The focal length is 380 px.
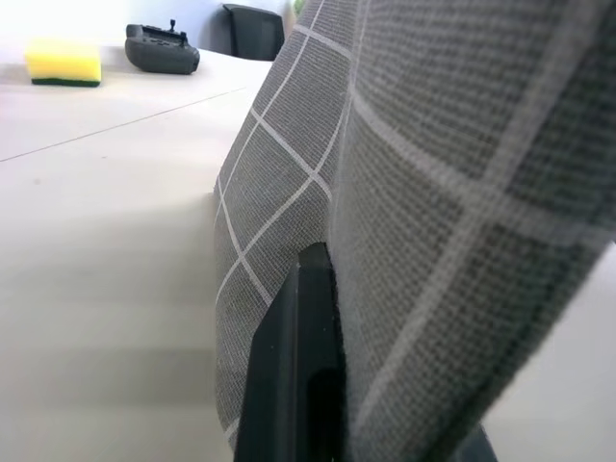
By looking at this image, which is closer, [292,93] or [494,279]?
[494,279]

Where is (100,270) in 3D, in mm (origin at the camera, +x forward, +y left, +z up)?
(163, 90, -17)

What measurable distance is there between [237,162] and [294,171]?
0.154 ft

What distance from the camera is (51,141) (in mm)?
267

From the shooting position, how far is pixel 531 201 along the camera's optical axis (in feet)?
0.15

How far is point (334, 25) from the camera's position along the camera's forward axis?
10.7cm

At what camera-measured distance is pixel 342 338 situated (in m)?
0.06

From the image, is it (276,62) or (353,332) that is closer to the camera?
(353,332)

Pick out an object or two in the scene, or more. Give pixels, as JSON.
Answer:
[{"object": "plaid fabric", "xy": [433, 192]}]

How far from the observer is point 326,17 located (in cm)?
11.1

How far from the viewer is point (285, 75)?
0.414 feet

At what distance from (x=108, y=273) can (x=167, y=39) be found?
45.3 centimetres

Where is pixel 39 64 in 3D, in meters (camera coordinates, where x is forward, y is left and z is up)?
(0.357, 0.256, 0.162)

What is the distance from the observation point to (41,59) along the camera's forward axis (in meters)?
0.35

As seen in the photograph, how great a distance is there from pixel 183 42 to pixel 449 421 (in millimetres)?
561

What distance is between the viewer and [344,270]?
0.07 metres
